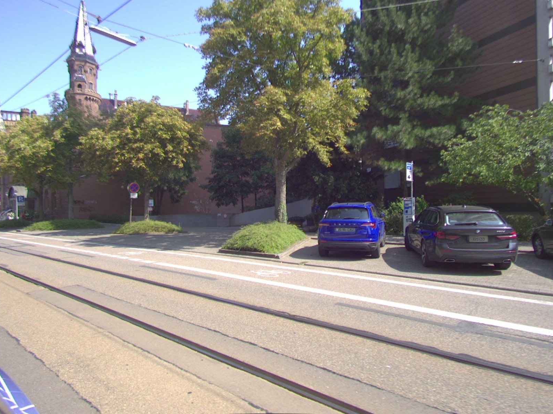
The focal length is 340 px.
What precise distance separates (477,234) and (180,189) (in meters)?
30.1

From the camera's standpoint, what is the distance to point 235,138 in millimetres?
34789

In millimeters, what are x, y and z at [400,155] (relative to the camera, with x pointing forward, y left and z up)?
(17533, -6265, 2545)

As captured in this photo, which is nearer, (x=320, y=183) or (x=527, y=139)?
(x=527, y=139)

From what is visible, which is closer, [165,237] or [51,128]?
[165,237]

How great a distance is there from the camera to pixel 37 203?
140 feet

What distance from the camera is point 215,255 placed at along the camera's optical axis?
37.1 feet

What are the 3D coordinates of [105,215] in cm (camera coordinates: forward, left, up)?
(3660, 1825, -91)

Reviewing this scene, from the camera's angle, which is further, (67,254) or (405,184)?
(405,184)

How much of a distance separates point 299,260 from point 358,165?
32.4ft

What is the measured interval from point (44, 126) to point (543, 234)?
34.0 metres

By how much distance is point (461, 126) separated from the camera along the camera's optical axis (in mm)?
16334

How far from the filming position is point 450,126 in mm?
14488

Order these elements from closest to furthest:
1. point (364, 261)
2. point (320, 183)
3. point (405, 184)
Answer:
1. point (364, 261)
2. point (320, 183)
3. point (405, 184)

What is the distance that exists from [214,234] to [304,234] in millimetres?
7072

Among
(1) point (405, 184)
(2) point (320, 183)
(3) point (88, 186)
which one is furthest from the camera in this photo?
(3) point (88, 186)

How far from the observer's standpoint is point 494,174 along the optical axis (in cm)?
1416

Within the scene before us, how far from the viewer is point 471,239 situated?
7461 millimetres

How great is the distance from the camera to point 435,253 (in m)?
7.80

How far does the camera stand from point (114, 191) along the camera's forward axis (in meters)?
41.3

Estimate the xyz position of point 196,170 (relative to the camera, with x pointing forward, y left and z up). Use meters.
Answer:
(37.66, 8.73, 3.89)

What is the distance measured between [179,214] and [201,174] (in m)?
5.95

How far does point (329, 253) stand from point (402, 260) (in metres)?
2.24
